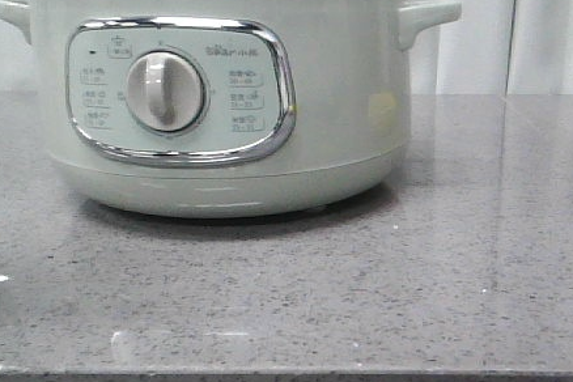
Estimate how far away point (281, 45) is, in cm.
33.5
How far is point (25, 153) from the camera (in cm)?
87.0
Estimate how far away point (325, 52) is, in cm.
34.8
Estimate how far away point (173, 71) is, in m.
0.321
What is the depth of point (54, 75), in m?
0.363
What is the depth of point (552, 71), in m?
0.833
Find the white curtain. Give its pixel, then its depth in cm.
(521, 28), 80.1 cm
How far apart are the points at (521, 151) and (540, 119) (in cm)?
5.0
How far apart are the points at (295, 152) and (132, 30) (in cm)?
10.1
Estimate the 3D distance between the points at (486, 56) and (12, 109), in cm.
62.0
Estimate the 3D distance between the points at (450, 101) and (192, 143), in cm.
56.0
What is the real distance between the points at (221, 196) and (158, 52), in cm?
7.9
